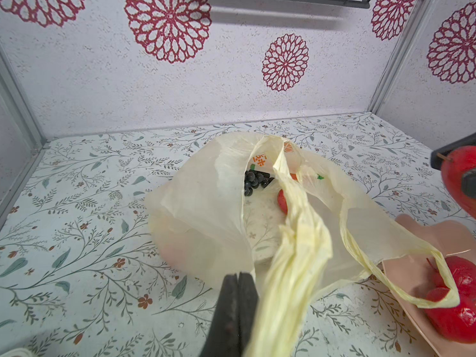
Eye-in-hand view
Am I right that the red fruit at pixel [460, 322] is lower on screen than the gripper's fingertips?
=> yes
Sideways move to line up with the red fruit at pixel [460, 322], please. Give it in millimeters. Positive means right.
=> 272
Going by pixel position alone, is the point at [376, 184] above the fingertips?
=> yes
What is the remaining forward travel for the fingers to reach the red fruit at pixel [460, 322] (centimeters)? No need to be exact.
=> 9
